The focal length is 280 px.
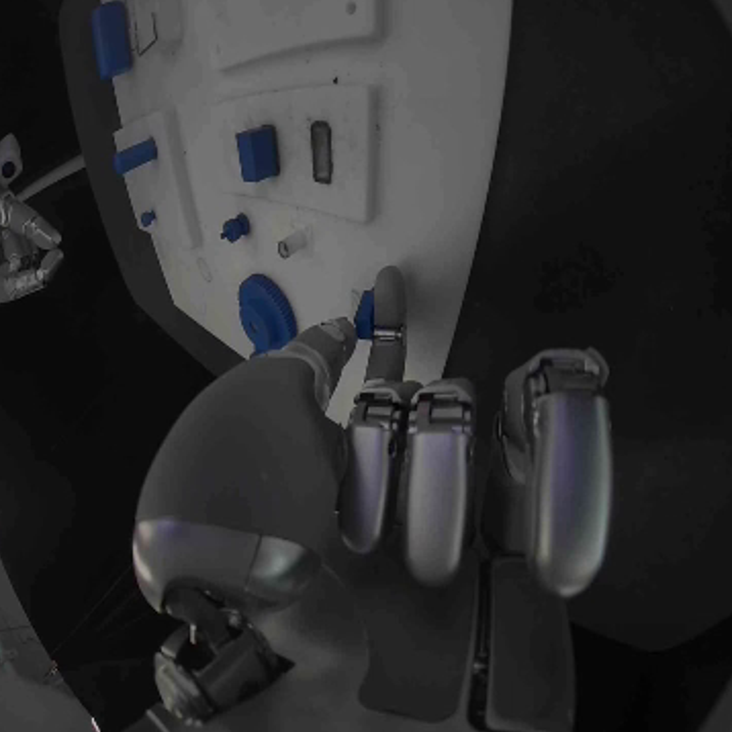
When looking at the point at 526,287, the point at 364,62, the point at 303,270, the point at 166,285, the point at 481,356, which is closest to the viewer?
the point at 364,62

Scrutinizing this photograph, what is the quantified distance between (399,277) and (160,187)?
239mm

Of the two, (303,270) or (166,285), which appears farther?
(166,285)

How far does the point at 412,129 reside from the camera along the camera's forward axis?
0.332 feet

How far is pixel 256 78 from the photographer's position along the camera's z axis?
0.377 feet

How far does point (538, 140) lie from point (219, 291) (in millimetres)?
276

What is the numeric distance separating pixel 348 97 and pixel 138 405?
139.7 centimetres

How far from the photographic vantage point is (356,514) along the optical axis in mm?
73

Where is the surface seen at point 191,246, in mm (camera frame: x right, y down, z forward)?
(-164, -91, 217)

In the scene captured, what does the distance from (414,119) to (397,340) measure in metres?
0.080

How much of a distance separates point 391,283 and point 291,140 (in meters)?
0.080

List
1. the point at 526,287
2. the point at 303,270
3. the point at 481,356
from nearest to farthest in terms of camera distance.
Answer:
1. the point at 526,287
2. the point at 481,356
3. the point at 303,270

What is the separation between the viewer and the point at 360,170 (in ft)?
0.373

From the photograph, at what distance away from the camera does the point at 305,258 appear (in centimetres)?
17.2

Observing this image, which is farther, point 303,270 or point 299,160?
point 303,270

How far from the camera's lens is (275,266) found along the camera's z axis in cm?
19.1

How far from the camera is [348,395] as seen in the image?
0.221 meters

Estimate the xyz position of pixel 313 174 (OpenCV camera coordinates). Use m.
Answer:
(-0.025, -0.078, 0.126)

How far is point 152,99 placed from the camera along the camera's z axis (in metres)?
0.153

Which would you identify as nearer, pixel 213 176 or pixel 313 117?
pixel 313 117

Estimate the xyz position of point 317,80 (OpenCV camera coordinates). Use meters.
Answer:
(-0.020, -0.110, 0.104)

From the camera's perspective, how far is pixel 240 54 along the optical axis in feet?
0.335

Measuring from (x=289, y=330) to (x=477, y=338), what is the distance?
0.443ft
